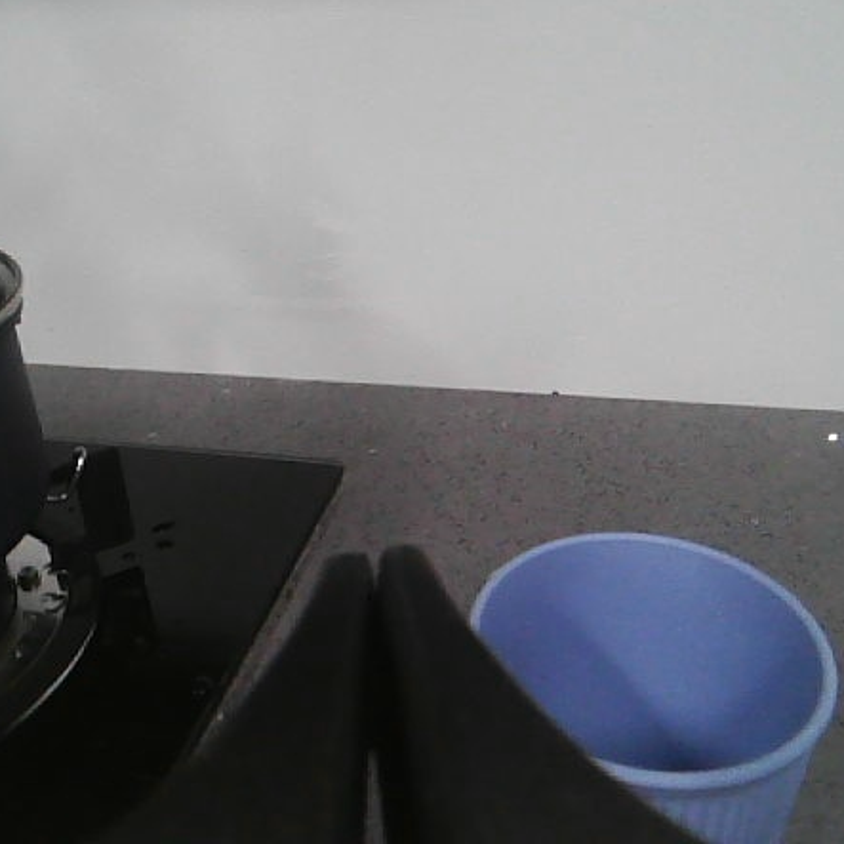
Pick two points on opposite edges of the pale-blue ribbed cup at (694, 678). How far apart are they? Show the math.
True size ≈ 8.3 cm
Endpoints: (525, 552), (809, 764)
Size in pixels = √((809 − 525)² + (764 − 552)²) = 354 px
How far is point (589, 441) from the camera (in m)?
0.50
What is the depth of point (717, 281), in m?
0.51
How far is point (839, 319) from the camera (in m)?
0.51
